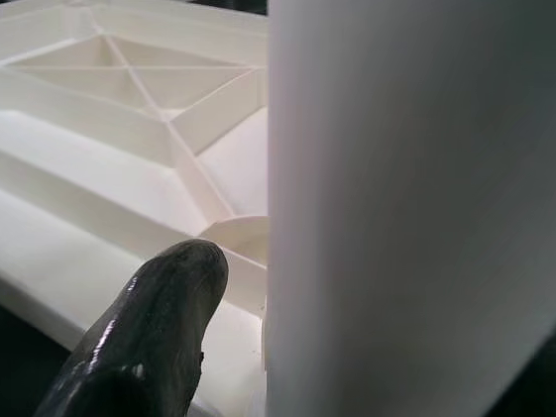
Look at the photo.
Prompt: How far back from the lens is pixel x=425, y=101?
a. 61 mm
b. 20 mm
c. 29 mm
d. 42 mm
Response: d. 42 mm

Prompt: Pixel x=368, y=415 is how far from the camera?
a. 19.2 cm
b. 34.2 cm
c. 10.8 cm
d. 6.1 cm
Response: d. 6.1 cm

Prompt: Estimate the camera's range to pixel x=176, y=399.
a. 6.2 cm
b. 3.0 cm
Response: a. 6.2 cm

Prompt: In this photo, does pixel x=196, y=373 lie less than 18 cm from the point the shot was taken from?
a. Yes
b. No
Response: a. Yes

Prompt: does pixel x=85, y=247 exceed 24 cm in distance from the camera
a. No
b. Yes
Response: a. No

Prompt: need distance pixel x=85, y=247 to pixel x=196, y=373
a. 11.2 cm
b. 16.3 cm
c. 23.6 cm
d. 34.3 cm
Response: a. 11.2 cm

